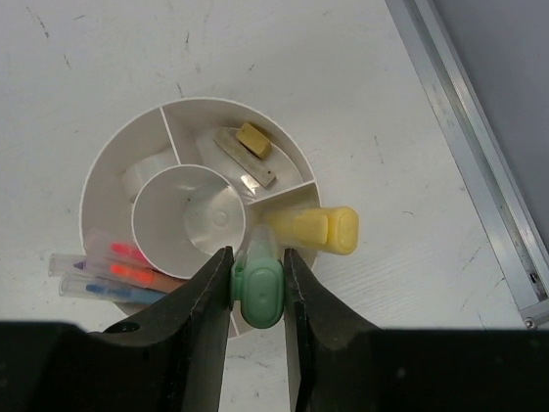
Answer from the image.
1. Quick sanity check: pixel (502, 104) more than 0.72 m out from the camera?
no
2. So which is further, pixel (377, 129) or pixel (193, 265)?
pixel (377, 129)
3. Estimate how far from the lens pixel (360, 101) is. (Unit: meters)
0.321
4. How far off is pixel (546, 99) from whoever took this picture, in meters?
0.280
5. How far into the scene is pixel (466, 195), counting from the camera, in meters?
0.314
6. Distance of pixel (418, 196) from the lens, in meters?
0.316
